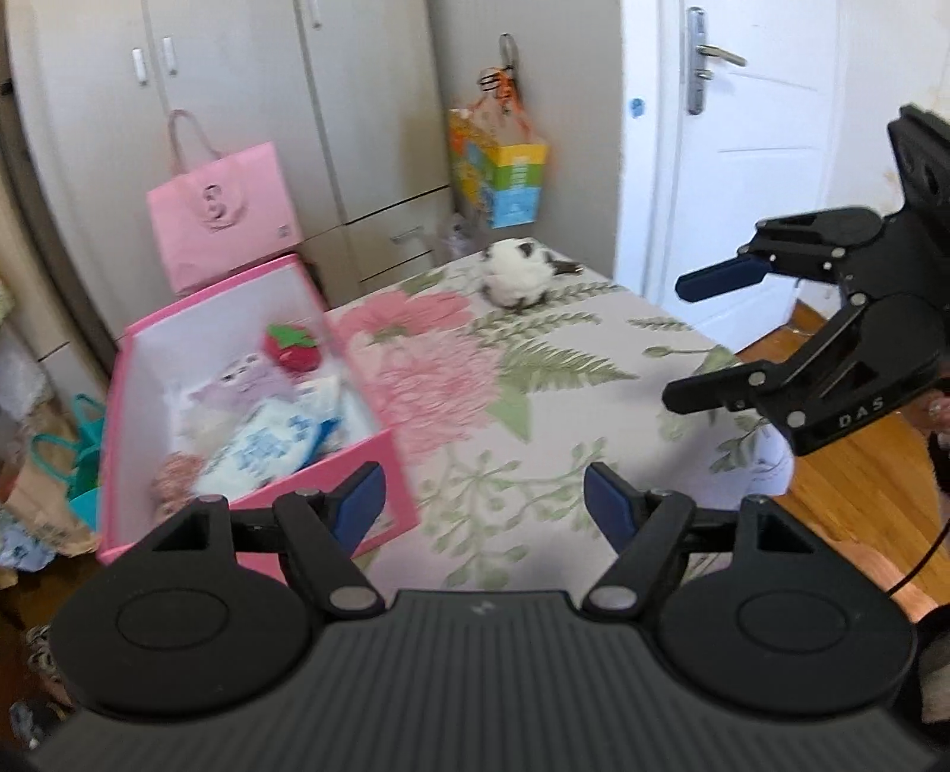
Find the true width of the white plush @ (522, 275).
1: 39 cm 2: 9 cm 3: 19 cm
2
Work out which of the pink box and the red strawberry toy is closer to the camera.
1: the red strawberry toy 2: the pink box
2
Is it the white plush @ (522, 275) or the purple plush @ (237, 379) that's closer to the camera?
1: the white plush 2: the purple plush
2
Depth estimate for the wipes pack, please.
1: 32 cm 2: 16 cm 3: 65 cm 4: 8 cm
1
